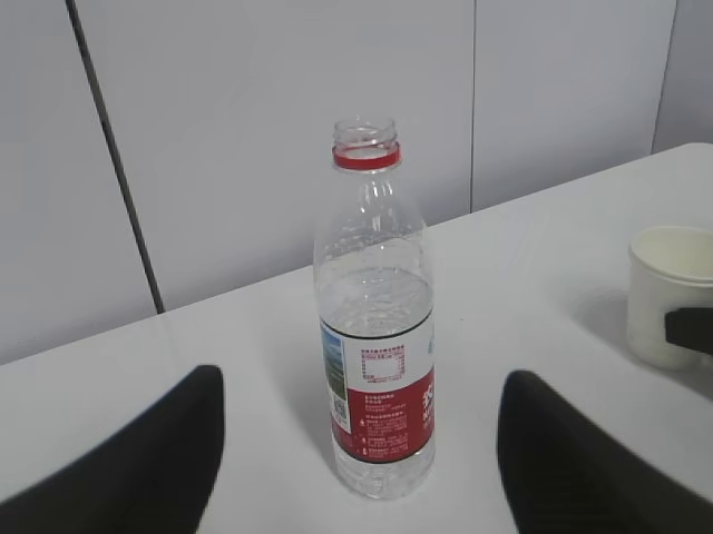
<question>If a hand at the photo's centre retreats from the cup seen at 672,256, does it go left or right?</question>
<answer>left</answer>
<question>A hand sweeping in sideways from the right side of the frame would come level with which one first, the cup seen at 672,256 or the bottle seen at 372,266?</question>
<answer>the cup</answer>
